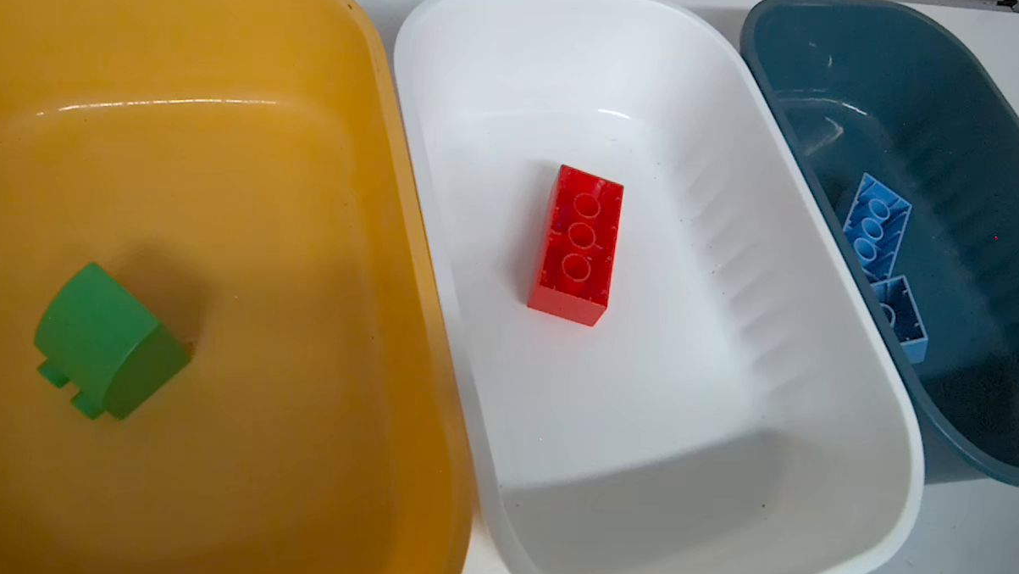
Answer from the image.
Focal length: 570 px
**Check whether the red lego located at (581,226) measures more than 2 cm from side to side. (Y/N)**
Y.

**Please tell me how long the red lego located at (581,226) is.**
7 cm.

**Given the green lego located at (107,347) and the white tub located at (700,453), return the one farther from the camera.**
The white tub.

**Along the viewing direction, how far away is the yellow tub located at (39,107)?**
23 cm.

